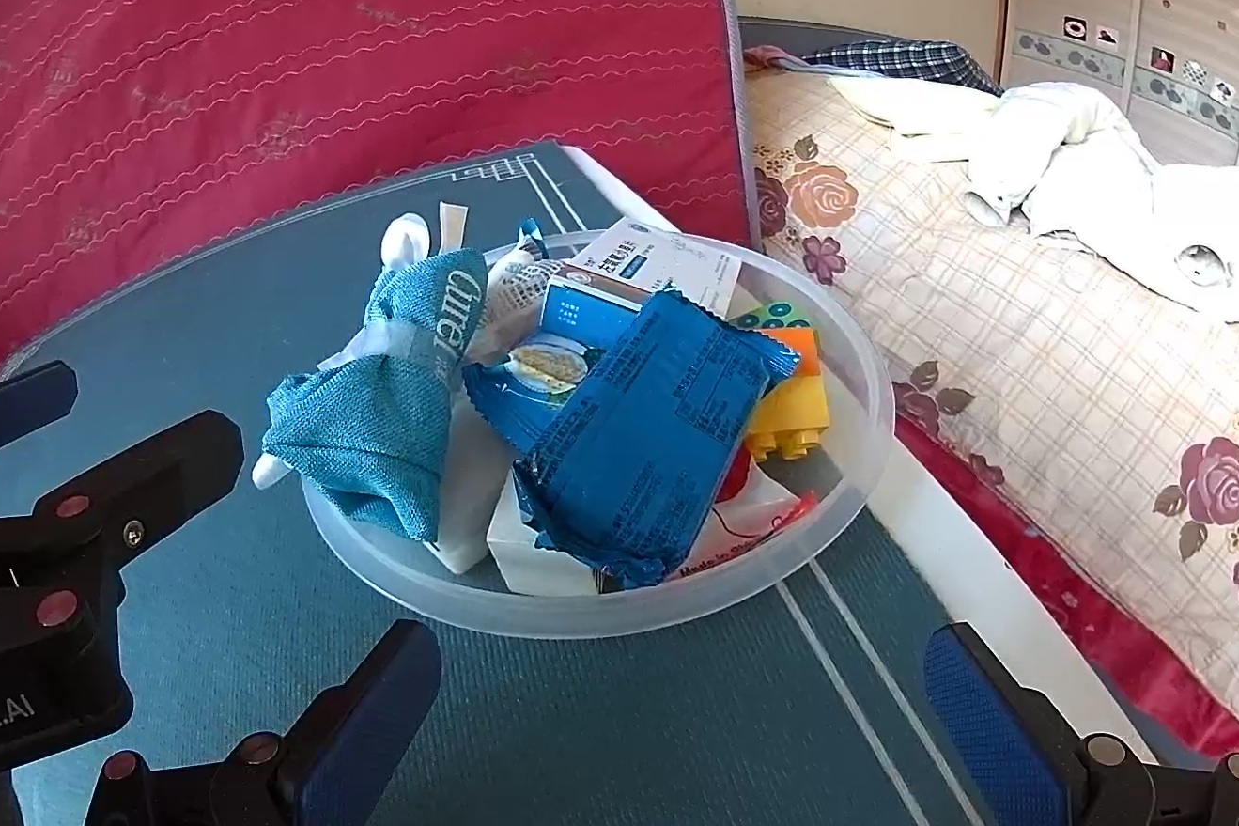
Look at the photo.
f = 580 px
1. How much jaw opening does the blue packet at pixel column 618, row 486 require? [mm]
approximately 46 mm
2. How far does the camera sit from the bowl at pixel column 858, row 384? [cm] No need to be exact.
approximately 22 cm
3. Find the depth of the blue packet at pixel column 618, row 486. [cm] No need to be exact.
approximately 14 cm
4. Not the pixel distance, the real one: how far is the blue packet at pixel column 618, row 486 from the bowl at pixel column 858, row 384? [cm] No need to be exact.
approximately 12 cm
